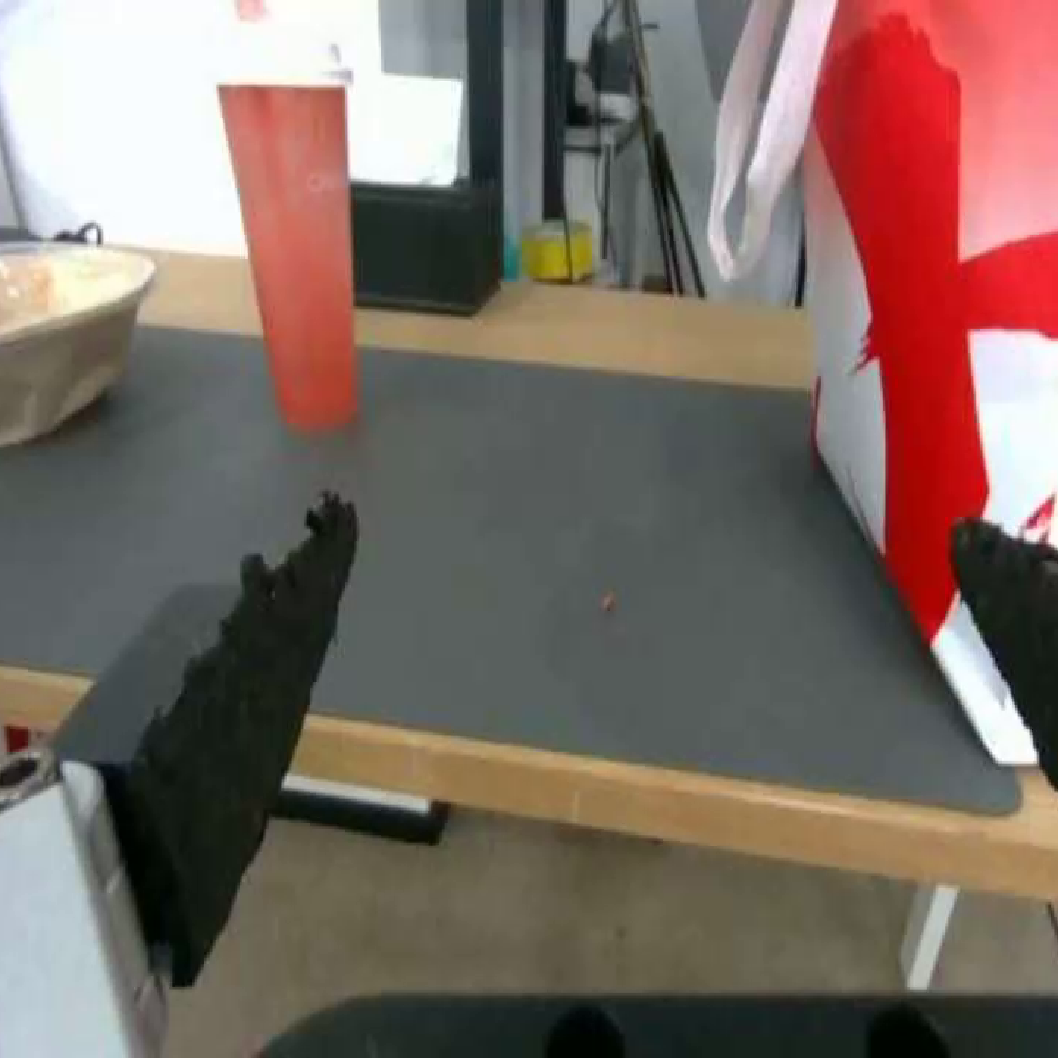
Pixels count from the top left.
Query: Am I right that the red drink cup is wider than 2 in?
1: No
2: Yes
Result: 2: Yes
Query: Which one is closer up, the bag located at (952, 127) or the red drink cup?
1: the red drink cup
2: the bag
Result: 2: the bag
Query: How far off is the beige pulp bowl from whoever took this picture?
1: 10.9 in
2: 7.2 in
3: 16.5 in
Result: 3: 16.5 in
